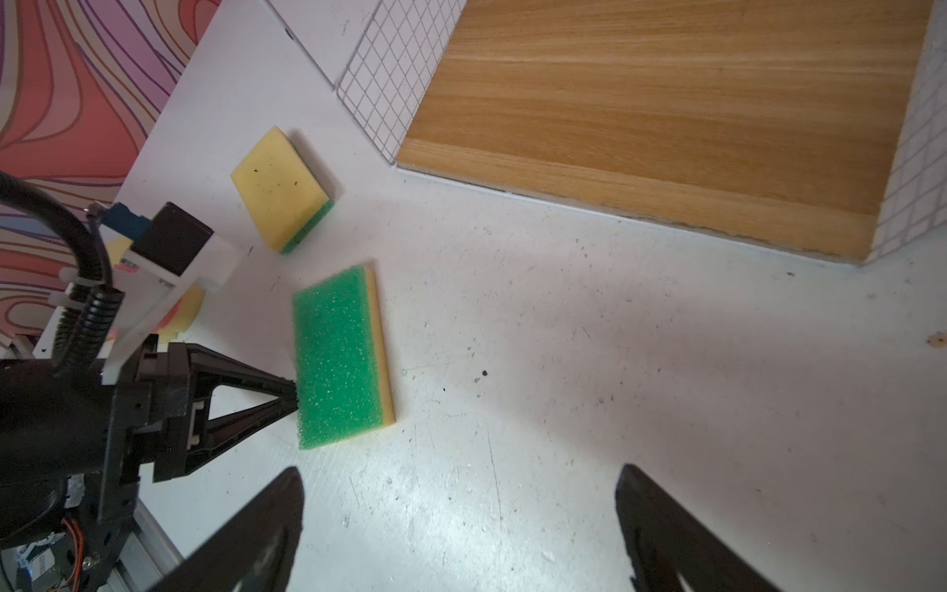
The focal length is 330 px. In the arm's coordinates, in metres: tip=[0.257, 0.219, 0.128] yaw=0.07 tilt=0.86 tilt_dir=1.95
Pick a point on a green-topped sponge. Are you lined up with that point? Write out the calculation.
Green-topped sponge: at (343, 389)
Spot straight below the gripper: (524, 452)
Error right in the picture ≈ -0.131 m
Error up in the picture ≈ 0.036 m
Picture right, in the arm's axes = (cos(yaw), sin(yaw)) = (cos(0.07), sin(0.07)) = (0.998, 0.070)
Picture up, in the arm's axes = (-sin(yaw), cos(yaw)) = (-0.070, 0.998)
Move = error right * picture right + error up * picture up = -0.131 * (0.998, 0.070) + 0.036 * (-0.070, 0.998) = (-0.133, 0.027) m
Target = tip + move = (0.257, 0.219) + (-0.133, 0.027) = (0.124, 0.246) m
Distance to move = sqrt((-0.133)^2 + 0.027^2) = 0.136 m
Lined up (within 0.02 m)? 0.136 >= 0.02, so no
